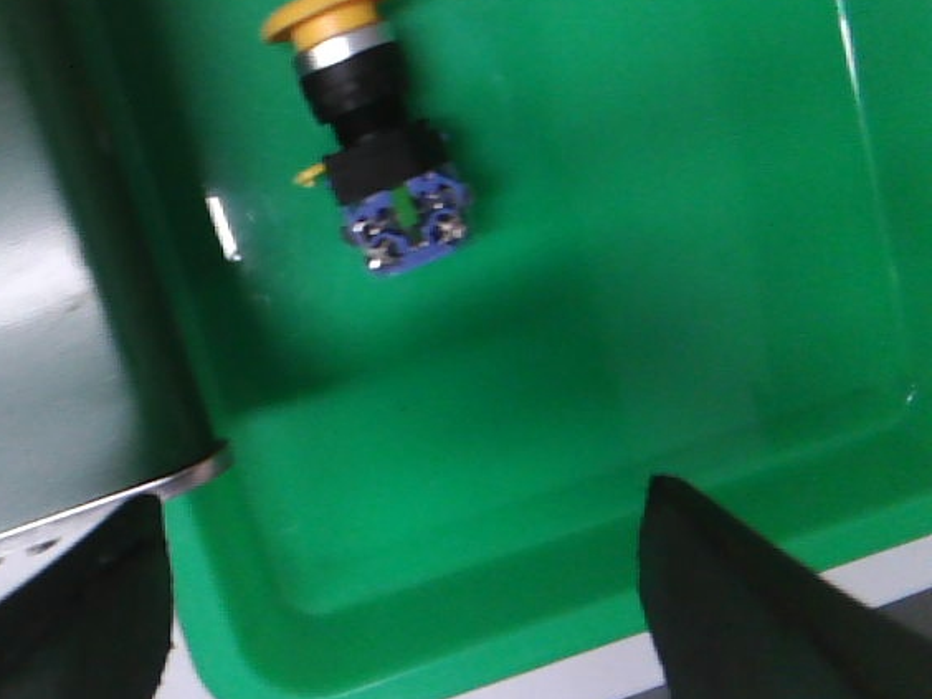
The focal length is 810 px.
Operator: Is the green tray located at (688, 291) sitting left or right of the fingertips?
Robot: right
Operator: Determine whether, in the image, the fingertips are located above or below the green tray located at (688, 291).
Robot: below
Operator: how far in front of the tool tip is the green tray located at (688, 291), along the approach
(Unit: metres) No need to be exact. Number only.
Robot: 0.15
